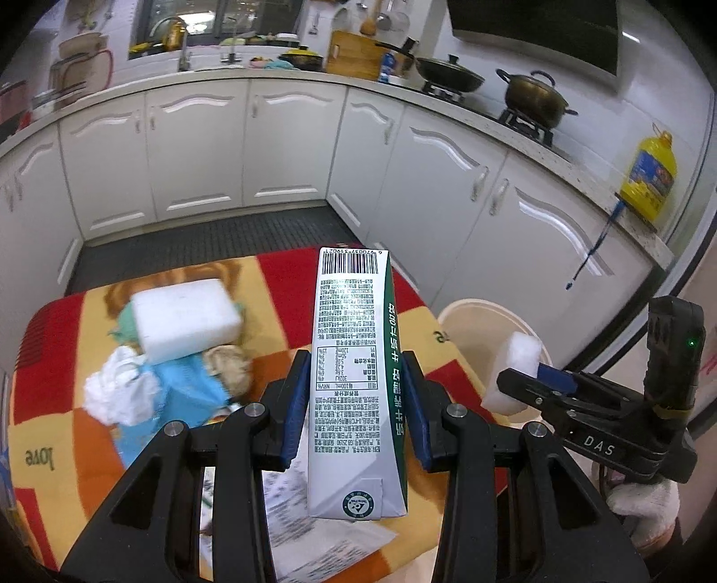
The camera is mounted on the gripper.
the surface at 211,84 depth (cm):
76.3
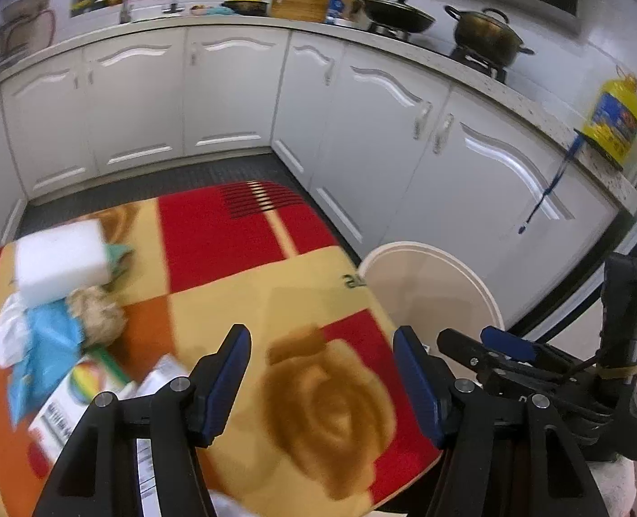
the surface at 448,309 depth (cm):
49.3
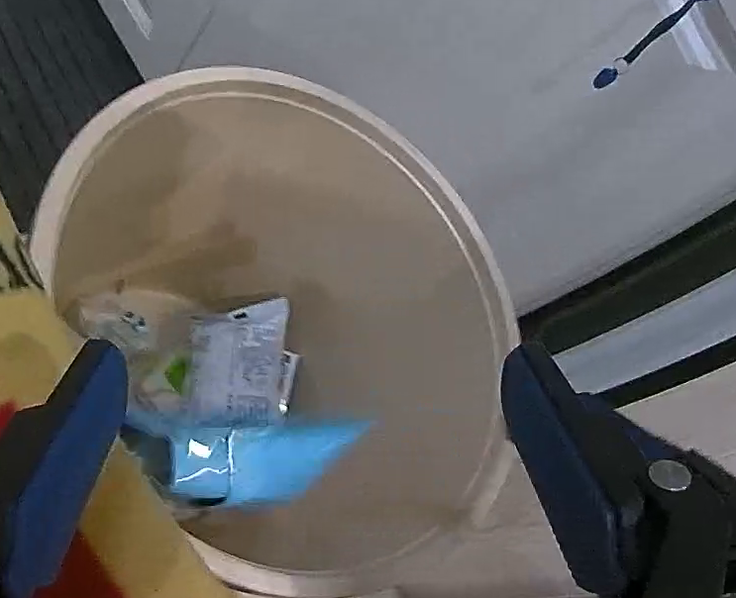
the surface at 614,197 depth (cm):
44.3
